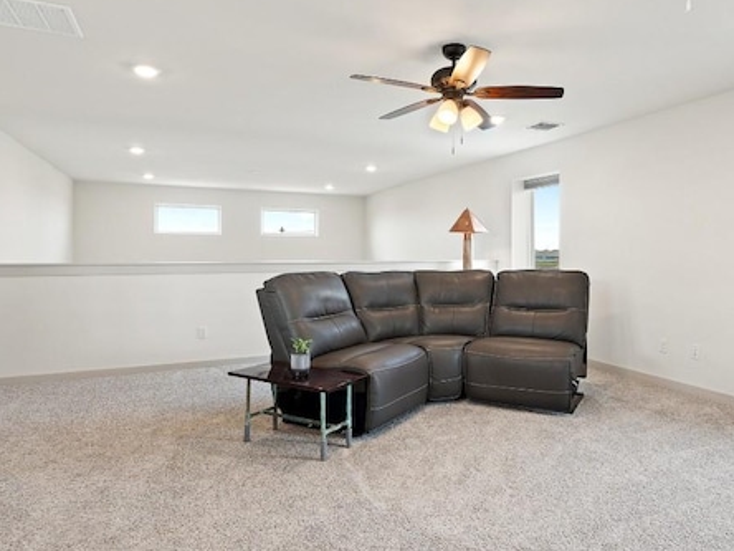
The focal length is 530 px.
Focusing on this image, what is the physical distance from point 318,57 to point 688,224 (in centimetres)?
322

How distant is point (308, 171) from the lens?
25.7ft

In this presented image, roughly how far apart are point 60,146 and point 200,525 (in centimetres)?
544

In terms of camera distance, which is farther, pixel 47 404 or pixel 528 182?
pixel 528 182

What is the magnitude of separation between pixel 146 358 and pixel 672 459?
4.60 meters

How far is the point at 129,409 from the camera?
413cm

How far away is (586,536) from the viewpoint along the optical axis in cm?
210

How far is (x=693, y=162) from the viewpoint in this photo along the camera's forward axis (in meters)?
4.03

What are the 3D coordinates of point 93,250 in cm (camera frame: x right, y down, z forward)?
(-448, -43, 922)

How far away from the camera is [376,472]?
9.27ft

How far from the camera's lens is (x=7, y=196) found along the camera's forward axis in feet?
18.9

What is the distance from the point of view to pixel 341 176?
8.26m

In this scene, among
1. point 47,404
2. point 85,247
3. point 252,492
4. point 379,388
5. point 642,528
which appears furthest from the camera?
point 85,247

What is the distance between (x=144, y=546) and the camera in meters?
2.21

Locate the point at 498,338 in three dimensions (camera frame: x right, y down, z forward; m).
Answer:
(1.07, 0.51, 4.21)

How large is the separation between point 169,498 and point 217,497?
217mm

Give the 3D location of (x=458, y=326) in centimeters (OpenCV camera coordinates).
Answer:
(81, 44, 452)

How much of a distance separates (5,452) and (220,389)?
158 cm

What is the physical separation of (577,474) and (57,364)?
4.57m

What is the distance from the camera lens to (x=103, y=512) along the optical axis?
2.52 metres

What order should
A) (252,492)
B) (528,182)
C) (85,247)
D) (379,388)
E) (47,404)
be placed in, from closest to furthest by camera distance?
1. (252,492)
2. (379,388)
3. (47,404)
4. (528,182)
5. (85,247)

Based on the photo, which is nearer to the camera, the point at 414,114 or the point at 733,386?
the point at 733,386
